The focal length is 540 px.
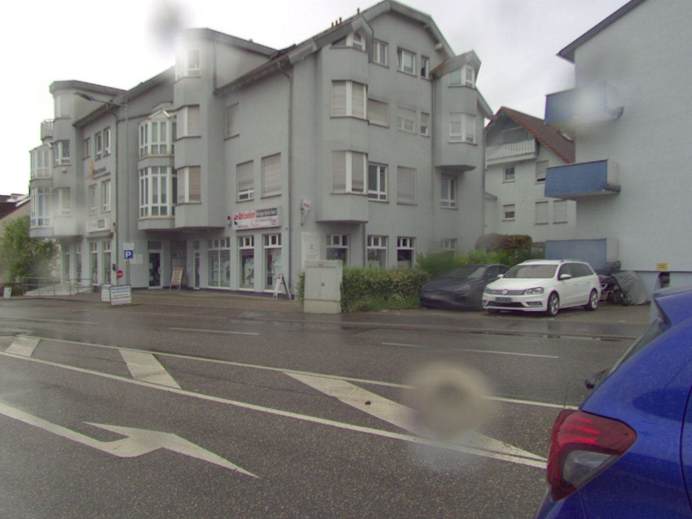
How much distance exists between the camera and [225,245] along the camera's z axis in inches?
1007

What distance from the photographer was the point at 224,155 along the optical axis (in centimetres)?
2542

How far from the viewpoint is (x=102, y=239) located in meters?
28.4

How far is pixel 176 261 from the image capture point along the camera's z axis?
29.2 metres

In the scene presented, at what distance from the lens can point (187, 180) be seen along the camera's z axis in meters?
24.9

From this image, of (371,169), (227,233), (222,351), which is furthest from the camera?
(371,169)

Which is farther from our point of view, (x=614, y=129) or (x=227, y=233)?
(x=227, y=233)

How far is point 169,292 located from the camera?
28.1 m

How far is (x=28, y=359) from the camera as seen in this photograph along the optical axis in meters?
8.70

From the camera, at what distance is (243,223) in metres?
24.0

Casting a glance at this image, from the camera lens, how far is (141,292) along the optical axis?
2772cm

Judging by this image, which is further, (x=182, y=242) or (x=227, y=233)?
(x=182, y=242)

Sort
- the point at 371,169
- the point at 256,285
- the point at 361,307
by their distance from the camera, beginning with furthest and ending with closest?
the point at 371,169, the point at 256,285, the point at 361,307

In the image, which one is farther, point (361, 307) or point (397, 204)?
point (397, 204)

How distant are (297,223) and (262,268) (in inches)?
113

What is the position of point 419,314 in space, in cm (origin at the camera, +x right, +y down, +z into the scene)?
(198, 149, 1537)

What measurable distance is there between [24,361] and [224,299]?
15.1 m

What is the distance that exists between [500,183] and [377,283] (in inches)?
1061

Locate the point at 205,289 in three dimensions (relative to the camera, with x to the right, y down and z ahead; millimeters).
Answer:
(-7077, 1486, 26833)

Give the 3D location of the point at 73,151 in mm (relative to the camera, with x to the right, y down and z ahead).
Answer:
(-16131, -6268, 30743)

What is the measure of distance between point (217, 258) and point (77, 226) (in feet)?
28.6

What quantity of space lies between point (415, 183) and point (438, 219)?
2.38 m

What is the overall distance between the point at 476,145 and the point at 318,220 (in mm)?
12505
